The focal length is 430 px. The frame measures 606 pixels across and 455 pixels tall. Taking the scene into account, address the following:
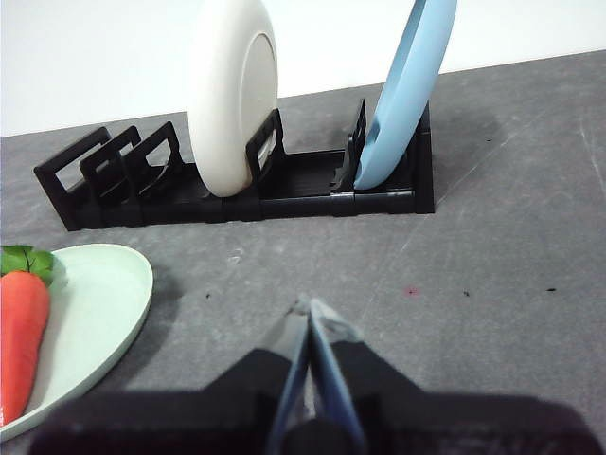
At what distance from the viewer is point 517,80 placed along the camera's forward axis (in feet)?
2.025

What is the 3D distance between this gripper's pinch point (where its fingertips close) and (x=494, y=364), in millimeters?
159

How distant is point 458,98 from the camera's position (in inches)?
23.73

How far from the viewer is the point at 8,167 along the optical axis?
0.722 m

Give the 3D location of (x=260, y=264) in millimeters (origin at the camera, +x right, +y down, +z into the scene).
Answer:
(-42, 33, 362)

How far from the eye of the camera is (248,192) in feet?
1.382

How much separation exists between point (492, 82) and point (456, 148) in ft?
0.729

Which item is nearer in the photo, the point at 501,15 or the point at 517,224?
the point at 517,224

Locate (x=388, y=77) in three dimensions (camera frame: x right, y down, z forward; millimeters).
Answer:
(86, -165, 474)

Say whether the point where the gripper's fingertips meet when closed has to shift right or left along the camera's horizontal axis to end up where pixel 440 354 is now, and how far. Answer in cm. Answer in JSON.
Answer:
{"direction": "right", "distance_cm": 7.7}

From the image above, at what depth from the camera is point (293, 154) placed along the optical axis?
1.662 ft

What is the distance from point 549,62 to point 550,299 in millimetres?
529

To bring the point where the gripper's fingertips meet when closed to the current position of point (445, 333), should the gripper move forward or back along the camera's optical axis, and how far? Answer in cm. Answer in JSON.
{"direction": "forward", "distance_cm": 13.3}

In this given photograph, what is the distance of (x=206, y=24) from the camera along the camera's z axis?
1.054ft

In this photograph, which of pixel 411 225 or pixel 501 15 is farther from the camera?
pixel 501 15

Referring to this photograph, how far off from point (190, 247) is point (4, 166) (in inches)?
21.18

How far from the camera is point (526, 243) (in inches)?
12.66

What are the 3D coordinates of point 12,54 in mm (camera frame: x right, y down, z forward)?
(-560, -323, 800)

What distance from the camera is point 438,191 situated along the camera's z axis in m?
0.407

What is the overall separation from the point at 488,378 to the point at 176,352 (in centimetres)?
19.9

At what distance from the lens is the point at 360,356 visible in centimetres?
9.3

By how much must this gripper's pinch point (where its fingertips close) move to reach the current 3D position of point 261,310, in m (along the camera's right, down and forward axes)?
(-0.036, 0.036, 0.181)

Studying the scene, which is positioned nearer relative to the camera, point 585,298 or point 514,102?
point 585,298

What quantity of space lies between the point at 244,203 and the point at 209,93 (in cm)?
11.9

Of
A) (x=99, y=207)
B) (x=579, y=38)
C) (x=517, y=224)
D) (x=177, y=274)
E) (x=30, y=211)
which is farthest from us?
(x=579, y=38)

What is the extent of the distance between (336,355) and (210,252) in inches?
12.42

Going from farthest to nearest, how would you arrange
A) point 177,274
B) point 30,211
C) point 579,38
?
point 579,38, point 30,211, point 177,274
